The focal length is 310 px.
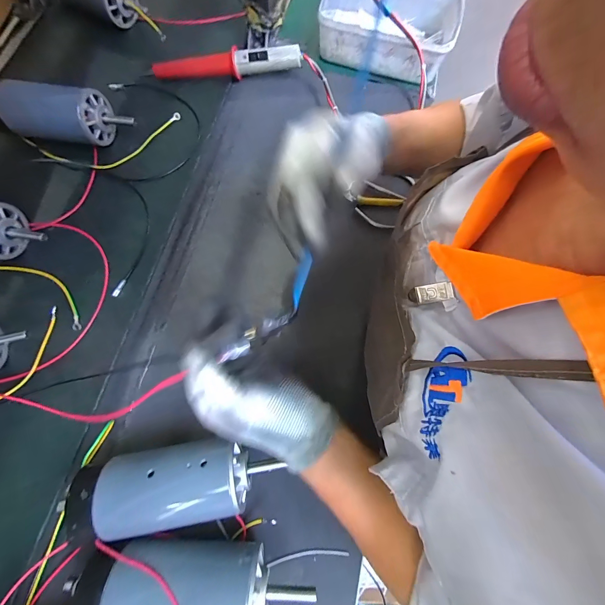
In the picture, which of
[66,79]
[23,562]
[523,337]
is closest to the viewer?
[523,337]

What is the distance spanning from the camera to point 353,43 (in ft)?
1.642

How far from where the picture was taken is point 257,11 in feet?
1.652

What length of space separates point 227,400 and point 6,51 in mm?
806

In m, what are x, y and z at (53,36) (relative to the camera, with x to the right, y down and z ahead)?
(-0.470, -0.502, 0.576)

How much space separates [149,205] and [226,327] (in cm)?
29.2

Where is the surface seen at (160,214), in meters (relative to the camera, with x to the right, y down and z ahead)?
(-0.208, -0.129, 0.449)

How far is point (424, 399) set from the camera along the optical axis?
0.613ft

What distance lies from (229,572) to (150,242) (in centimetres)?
39.8

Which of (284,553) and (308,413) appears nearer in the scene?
(308,413)

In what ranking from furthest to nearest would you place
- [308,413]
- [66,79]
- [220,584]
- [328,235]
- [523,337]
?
[66,79]
[220,584]
[308,413]
[328,235]
[523,337]

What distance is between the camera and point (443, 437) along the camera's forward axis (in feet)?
0.527

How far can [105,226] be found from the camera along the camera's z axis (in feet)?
1.445

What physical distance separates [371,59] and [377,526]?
652 millimetres

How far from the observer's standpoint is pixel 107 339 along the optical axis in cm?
39.5

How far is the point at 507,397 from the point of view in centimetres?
14.8

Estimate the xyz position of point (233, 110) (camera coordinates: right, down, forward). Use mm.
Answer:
(-115, -320, 508)

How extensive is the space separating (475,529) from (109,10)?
0.853 metres

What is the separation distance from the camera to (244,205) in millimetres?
458

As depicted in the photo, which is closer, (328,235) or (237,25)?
(328,235)

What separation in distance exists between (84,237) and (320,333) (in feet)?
1.180

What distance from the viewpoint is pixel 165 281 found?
0.417 meters

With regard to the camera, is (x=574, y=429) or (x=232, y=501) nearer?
(x=574, y=429)
